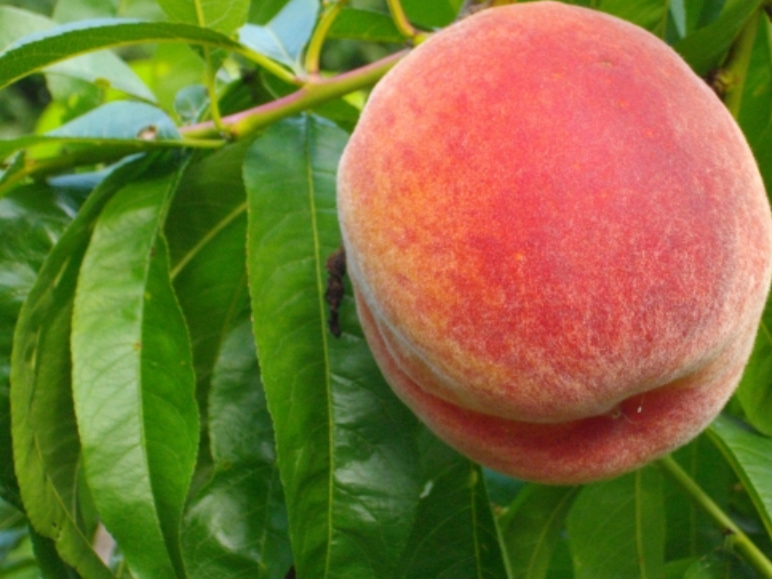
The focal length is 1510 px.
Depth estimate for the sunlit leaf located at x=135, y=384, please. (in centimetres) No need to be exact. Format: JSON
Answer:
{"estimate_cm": 26}
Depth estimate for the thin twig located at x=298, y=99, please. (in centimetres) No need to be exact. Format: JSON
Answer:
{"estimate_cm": 29}
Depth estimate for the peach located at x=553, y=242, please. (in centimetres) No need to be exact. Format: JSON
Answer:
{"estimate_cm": 22}
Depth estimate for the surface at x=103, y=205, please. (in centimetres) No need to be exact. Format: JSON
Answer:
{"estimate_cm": 29}
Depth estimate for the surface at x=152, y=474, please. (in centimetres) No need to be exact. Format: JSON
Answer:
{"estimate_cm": 26}
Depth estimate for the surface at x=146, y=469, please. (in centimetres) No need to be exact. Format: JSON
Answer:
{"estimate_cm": 25}
